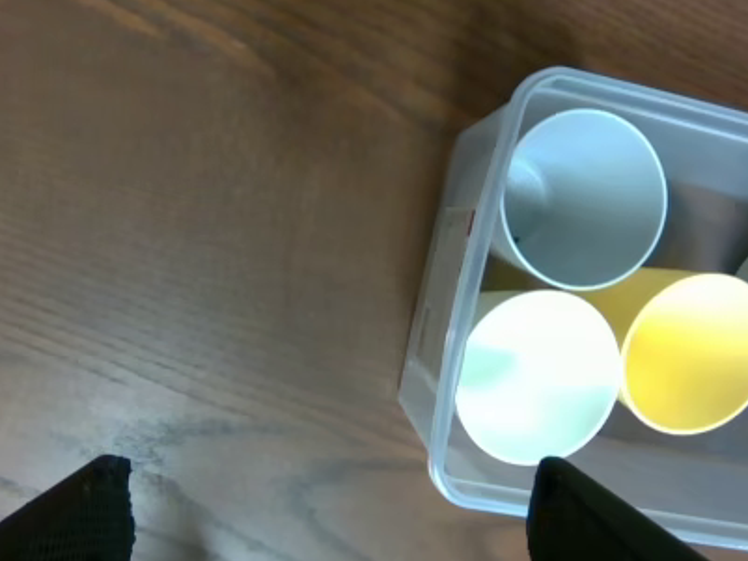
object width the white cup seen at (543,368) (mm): 70
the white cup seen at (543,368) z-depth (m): 0.27
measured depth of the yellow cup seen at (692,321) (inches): 11
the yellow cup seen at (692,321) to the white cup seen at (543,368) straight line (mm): 80
